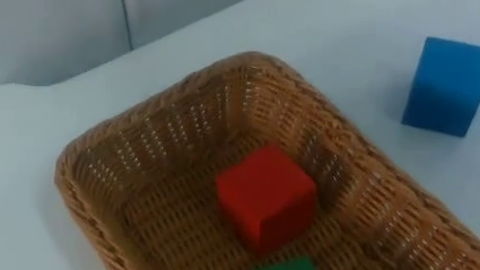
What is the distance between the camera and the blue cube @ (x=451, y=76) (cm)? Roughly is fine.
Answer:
Along the camera's viewing axis, the blue cube @ (x=451, y=76) is 51 cm out.
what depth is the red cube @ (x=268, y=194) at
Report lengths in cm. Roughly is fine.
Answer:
From where the picture was taken, the red cube @ (x=268, y=194) is about 46 cm away.
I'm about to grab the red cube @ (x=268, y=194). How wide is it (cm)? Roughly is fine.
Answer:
To grasp the red cube @ (x=268, y=194), the gripper must open about 6 cm.
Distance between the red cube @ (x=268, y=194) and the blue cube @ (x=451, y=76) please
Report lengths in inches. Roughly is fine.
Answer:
Measured point to point, the red cube @ (x=268, y=194) and the blue cube @ (x=451, y=76) are 7 in apart.
